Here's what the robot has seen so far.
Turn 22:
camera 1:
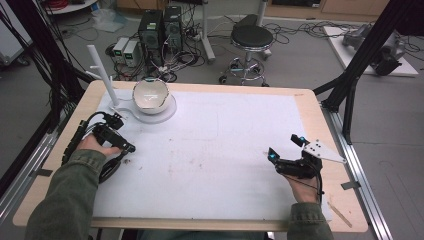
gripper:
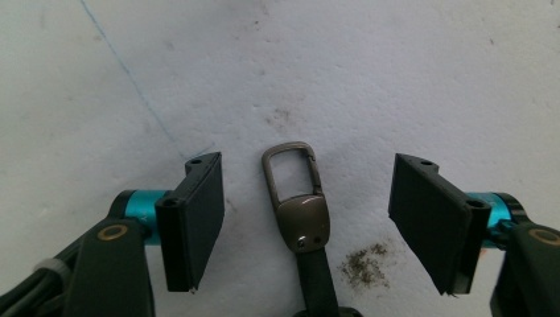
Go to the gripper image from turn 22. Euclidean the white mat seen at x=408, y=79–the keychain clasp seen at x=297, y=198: 7.2 centimetres
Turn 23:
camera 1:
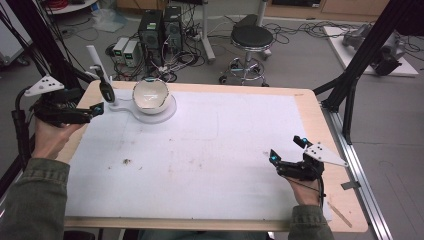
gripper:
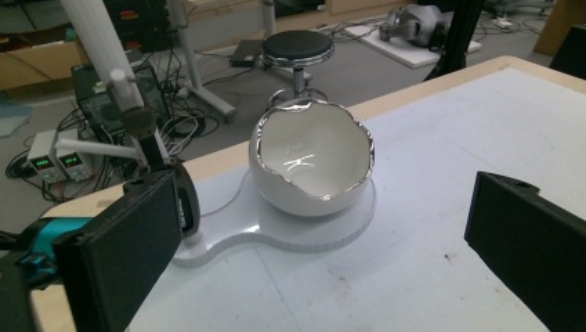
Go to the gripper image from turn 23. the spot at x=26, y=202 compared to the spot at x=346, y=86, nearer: the spot at x=26, y=202
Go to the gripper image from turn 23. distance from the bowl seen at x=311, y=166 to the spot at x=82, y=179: 138.8 centimetres
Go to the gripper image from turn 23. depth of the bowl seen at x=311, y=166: 37.5 centimetres
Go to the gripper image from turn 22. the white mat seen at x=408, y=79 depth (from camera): 12.6 centimetres
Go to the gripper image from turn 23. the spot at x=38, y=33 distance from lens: 194.3 centimetres
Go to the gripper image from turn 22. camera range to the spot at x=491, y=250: 12.1 centimetres
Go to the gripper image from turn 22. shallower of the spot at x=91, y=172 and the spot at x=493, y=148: the spot at x=91, y=172
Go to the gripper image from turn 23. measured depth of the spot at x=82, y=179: 135.3 centimetres
